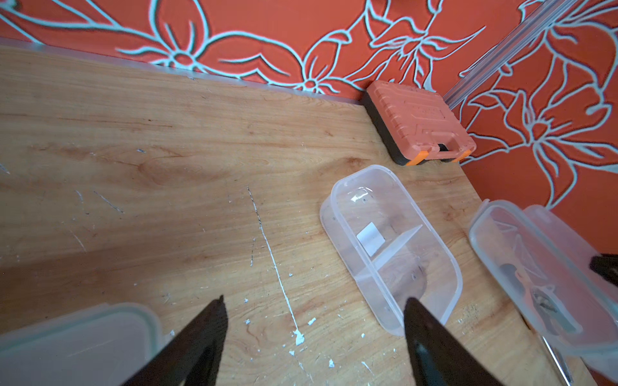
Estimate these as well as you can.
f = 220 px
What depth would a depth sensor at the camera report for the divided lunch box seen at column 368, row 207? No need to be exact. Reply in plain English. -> The estimated depth of the divided lunch box seen at column 368, row 207 from the camera is 36 centimeters.
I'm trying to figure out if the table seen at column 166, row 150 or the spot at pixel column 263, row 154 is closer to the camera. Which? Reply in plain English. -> Of the table seen at column 166, row 150 and the spot at pixel column 263, row 154, the camera is closer to the table seen at column 166, row 150.
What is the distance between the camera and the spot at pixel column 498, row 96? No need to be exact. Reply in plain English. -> In this image, the depth of the spot at pixel column 498, row 96 is roughly 56 centimeters.
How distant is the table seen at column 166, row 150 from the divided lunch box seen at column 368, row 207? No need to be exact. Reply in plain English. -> The distance separating the divided lunch box seen at column 368, row 207 and the table seen at column 166, row 150 is roughly 30 centimeters.
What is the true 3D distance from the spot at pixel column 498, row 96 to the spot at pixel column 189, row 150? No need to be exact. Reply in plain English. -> The spot at pixel column 189, row 150 lies at a distance from the spot at pixel column 498, row 96 of about 72 centimeters.
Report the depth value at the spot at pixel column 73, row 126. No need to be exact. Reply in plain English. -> In this image, the depth of the spot at pixel column 73, row 126 is roughly 23 centimeters.
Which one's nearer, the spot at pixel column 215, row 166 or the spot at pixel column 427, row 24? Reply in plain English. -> In this photo, of the spot at pixel column 215, row 166 and the spot at pixel column 427, row 24, the one closer to the camera is the spot at pixel column 215, row 166.
